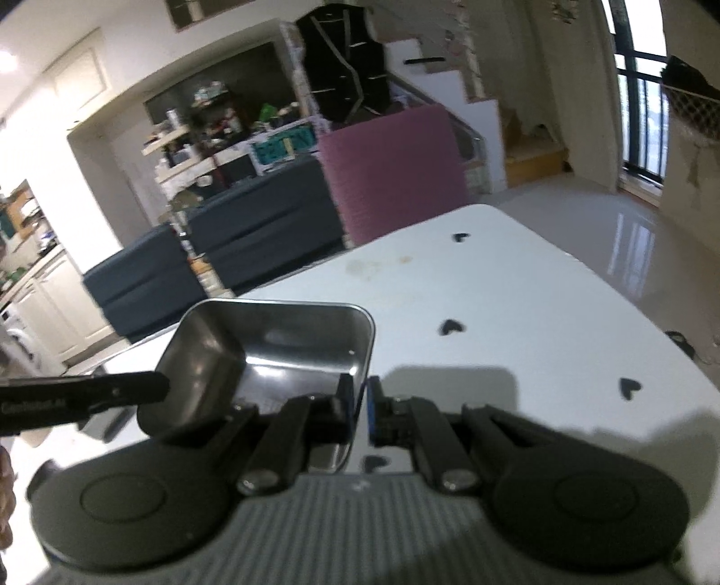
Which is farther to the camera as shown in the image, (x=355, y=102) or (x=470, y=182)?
(x=470, y=182)

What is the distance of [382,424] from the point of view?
0.313ft

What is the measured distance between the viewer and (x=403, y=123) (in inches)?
61.05

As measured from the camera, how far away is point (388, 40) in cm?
137.5

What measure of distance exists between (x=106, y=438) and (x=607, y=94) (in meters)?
2.71

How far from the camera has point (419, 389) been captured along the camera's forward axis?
319 millimetres

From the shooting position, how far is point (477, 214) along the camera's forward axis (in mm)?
537

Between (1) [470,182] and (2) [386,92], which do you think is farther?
(1) [470,182]

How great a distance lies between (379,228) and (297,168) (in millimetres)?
1097

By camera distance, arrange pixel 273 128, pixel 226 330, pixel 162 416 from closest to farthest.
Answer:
pixel 162 416
pixel 226 330
pixel 273 128

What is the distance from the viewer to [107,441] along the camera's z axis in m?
0.37

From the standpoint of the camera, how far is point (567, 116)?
6.002 feet

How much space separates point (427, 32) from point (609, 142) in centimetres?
140.2

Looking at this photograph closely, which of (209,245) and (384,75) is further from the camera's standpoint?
(384,75)

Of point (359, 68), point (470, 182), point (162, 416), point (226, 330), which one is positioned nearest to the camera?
point (162, 416)

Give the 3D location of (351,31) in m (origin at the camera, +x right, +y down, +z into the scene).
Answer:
(-0.061, -1.454, 1.278)

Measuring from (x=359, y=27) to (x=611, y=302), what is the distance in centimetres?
178.3

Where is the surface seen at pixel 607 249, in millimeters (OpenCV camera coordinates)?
(1342, -335, 1435)

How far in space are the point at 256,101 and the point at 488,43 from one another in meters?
1.62

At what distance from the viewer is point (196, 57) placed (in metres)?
1.27

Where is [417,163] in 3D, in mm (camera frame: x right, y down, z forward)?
(300, -808, 1682)

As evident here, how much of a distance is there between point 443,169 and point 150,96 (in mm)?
1945

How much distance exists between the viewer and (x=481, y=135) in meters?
1.86
